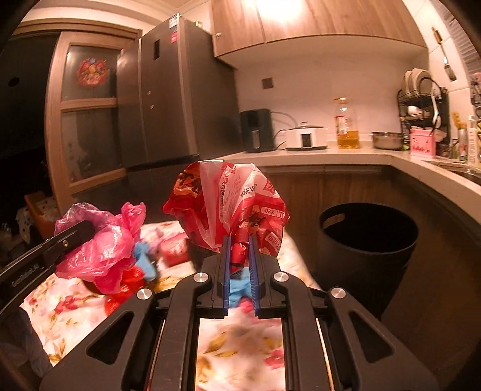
Q1. Moving sideways at a steady speed, the black round trash bin at [366, 242] would exit the picture quickest by heading which way, left or right?
(A) right
(B) left
A1. (A) right

Q2. If you cut the picture in two and binned the half without the part of the black round trash bin at [366, 242], which half, left or right, did you bin?
(A) right
(B) left
A2. (B) left

Q3. Turning the picture 90 degrees anticlockwise into portrait, which half would hold the oil bottle at [346, 124], the top or bottom?
(A) bottom
(B) top
A3. (B) top

Q4. Would shoving the oil bottle at [346, 124] rightward bring it closer to the middle of the picture?
(A) yes
(B) no
A4. (B) no

